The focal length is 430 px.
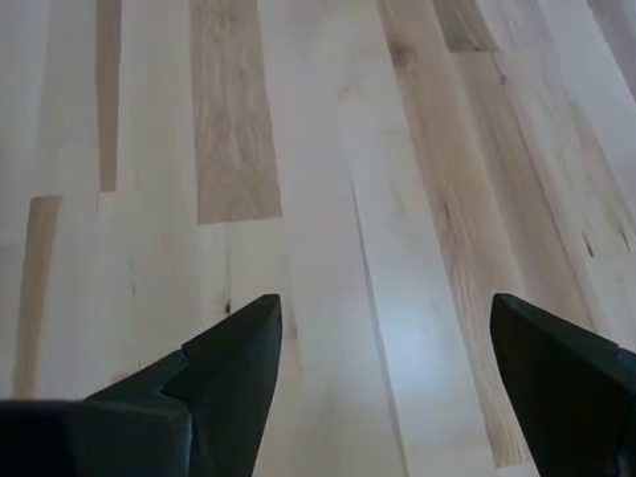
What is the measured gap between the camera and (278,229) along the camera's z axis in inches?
9.54

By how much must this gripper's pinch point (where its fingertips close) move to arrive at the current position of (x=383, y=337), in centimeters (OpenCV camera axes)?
(1.7, 3.2, 11.4)

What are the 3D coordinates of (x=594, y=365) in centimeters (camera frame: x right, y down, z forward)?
(4.4, 2.0, 6.6)

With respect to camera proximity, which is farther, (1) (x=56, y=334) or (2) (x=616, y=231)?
(2) (x=616, y=231)

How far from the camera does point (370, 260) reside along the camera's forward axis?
0.782 ft

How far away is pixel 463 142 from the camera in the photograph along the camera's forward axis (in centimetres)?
27.3

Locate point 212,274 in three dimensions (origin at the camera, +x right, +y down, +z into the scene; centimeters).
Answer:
(-5.5, 1.9, 23.0)

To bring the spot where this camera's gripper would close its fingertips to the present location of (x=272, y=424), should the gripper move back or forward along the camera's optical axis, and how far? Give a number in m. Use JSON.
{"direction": "forward", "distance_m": 0.096}

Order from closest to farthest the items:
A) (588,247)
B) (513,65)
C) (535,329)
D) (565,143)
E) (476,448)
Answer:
(535,329), (476,448), (588,247), (565,143), (513,65)

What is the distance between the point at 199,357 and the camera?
72mm

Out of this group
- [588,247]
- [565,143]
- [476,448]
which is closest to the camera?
[476,448]

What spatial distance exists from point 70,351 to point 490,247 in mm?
228

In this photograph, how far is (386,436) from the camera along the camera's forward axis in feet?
0.670

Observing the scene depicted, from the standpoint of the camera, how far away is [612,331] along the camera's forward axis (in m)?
0.230

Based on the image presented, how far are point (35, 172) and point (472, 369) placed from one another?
0.856ft

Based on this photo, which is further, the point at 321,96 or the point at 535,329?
the point at 321,96

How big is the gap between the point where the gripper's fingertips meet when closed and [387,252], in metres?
0.135

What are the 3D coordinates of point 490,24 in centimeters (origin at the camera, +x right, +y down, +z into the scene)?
(13.1, -16.2, 31.6)

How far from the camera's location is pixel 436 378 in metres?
0.216

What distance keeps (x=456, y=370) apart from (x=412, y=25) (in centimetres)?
24.2

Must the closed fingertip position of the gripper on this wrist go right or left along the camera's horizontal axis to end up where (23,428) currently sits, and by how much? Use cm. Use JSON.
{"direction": "left", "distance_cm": 4.1}

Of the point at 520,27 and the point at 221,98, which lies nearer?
the point at 221,98

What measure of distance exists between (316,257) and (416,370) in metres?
0.080

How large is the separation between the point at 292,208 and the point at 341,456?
0.131 metres

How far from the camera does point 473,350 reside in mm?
222

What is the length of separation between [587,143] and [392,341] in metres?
0.194

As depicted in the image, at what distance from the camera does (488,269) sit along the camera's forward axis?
0.240 m
